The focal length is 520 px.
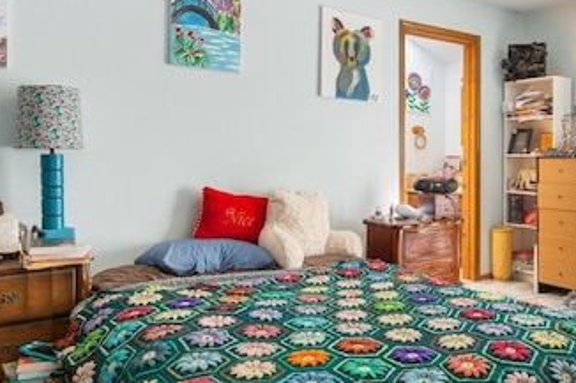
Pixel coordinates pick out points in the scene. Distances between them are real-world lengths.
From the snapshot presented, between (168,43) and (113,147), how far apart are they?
705 mm

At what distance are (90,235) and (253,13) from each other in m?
1.71

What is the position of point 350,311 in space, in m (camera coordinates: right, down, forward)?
(0.25, 0.45, 1.99)

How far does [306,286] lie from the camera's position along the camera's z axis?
2449mm

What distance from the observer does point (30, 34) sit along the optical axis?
2.95 m

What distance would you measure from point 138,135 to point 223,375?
2.09 meters

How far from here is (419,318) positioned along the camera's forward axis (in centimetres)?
184

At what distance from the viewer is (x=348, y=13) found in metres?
3.86

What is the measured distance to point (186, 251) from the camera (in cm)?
289

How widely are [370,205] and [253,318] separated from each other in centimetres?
230

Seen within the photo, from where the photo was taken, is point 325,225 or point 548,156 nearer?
point 325,225

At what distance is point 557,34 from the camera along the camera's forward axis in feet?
14.6

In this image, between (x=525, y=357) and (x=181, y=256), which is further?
(x=181, y=256)

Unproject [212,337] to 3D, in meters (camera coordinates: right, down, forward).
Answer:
(-0.22, 0.45, 1.72)

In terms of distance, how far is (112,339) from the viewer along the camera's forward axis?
1.87 m

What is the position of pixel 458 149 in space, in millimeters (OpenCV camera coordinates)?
(2000, -494, 5786)

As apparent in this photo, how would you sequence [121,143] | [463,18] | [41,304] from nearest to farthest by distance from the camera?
[41,304]
[121,143]
[463,18]

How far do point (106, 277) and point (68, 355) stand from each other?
2.31 feet

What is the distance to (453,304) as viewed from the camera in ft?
6.57

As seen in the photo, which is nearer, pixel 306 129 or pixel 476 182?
pixel 306 129

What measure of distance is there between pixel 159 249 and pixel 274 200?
0.76 metres

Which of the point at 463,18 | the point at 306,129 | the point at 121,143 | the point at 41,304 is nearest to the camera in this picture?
the point at 41,304

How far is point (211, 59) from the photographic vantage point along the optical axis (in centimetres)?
338
